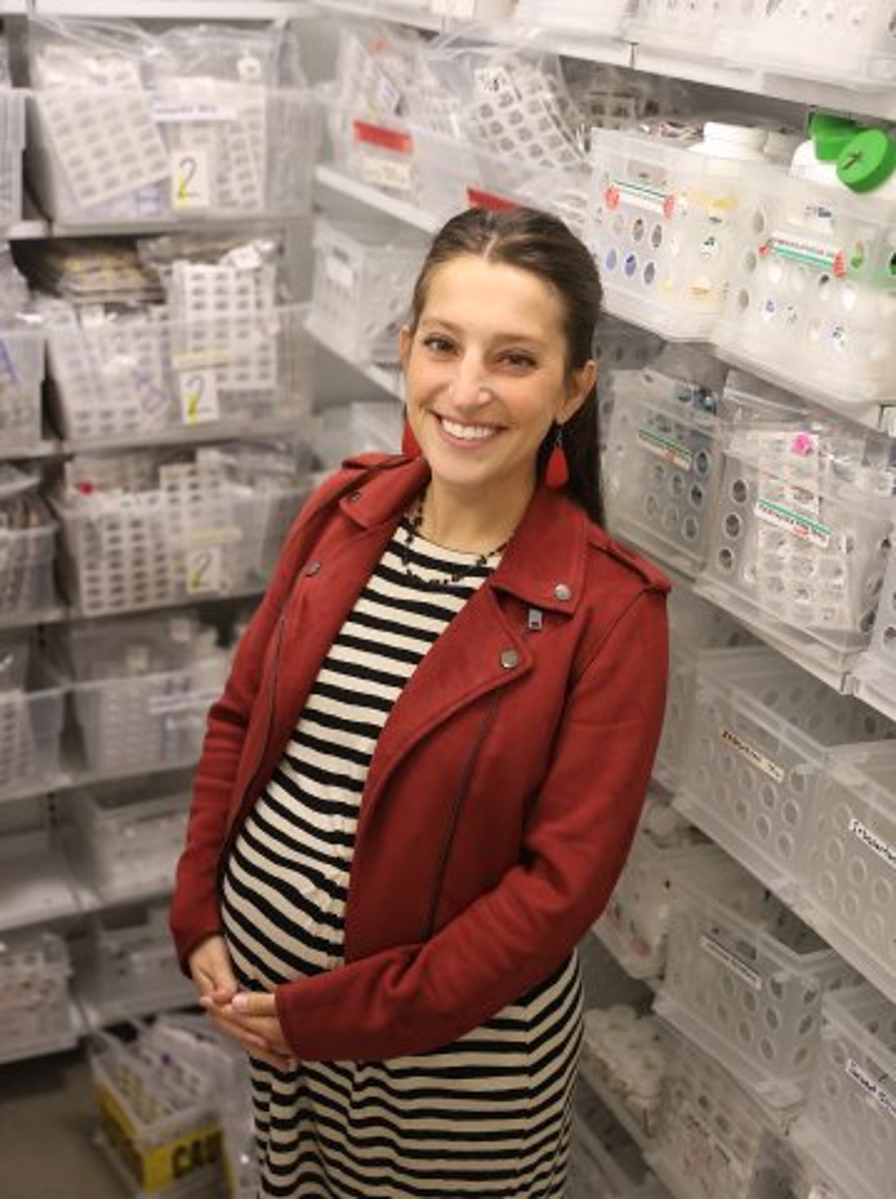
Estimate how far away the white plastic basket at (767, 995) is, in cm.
193.9
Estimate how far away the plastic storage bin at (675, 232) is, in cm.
173.1
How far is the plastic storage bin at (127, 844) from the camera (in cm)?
304.1
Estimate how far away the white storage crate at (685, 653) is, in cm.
202.0
